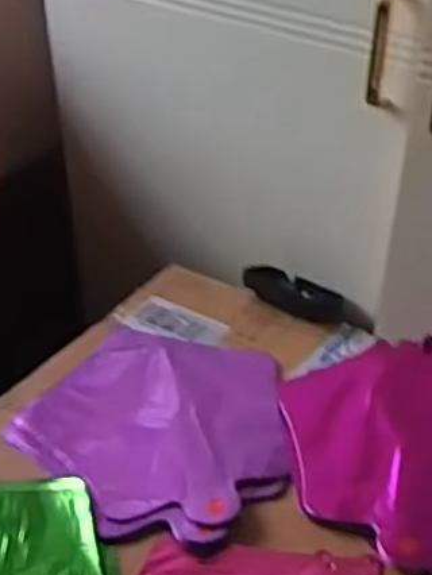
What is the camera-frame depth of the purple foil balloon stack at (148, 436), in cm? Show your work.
Edges: (3, 434), (289, 434)
Real size parallel to the image plane ≈ 25.3 cm
Size in pixels = 289 - 3 = 286 px
Focal length ≈ 820 px
Distance = focal length · real size / size in pixels = 820 · 25.3 / 286 = 72.5 cm
